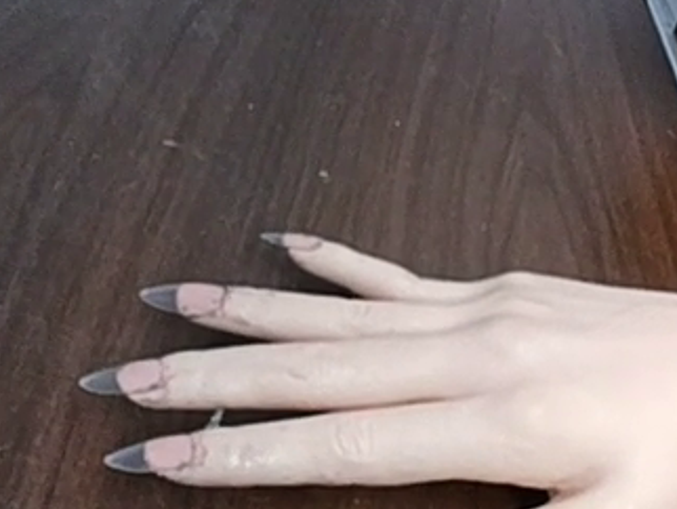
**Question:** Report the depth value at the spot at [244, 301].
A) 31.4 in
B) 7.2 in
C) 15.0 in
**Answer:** B)

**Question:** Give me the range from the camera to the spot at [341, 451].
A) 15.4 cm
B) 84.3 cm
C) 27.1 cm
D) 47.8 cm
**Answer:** A)

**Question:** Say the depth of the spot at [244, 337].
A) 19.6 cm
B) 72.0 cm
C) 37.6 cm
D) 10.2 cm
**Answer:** A)

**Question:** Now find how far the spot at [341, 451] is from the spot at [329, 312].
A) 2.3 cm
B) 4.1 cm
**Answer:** B)

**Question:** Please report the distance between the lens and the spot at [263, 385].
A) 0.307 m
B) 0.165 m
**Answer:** B)

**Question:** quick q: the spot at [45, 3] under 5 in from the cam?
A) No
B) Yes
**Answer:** A)

